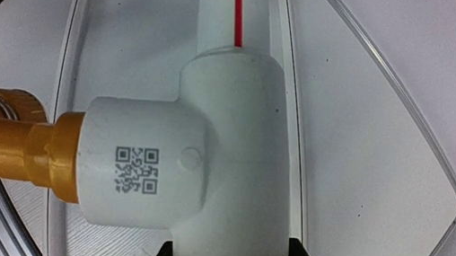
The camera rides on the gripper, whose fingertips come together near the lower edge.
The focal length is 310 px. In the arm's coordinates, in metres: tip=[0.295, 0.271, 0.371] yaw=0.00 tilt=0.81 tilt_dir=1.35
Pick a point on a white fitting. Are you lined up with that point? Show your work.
White fitting: pixel (217, 25)
Going straight down, the gripper lands at: (238, 251)
Gap right in the image ≈ -0.011 m
Gap up in the image ≈ 0.069 m
Image right, in the arm's axes = (cos(yaw), sin(yaw)) = (cos(0.00), sin(0.00)) = (1.000, 0.000)
Image up, in the arm's axes = (-sin(yaw), cos(yaw)) = (0.000, 1.000)
Move = gap right · image right + gap up · image up = -0.011 · (1.000, 0.000) + 0.069 · (0.000, 1.000) = (-0.011, 0.069) m
New position = tip + move = (0.295, 0.271) + (-0.011, 0.069) = (0.284, 0.340) m
Length of the move = √((-0.011)² + 0.069²) = 0.070 m
Lined up (within 0.02 m)? 0.070 ≥ 0.02, so no
